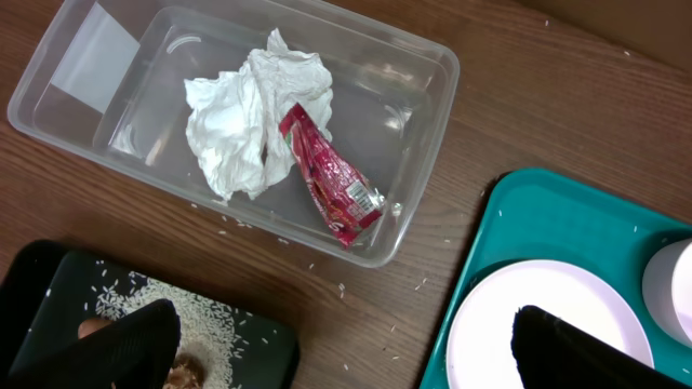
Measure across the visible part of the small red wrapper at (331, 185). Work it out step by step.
Real size ≈ 12.9 cm
Edges: (279, 126), (367, 226)
Size in the image = √((367 − 279)² + (226 − 126)²) = 133 px
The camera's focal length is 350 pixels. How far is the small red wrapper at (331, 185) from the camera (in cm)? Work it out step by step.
Depth = focal length × real size / size in the image = 350 × 12.9 / 133 = 33.9 cm
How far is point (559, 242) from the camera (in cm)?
35.7
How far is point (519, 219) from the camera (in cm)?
36.1
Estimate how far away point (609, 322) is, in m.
0.34
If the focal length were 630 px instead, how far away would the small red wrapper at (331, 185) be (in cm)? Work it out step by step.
Depth = focal length × real size / size in the image = 630 × 12.9 / 133 = 61.1 cm
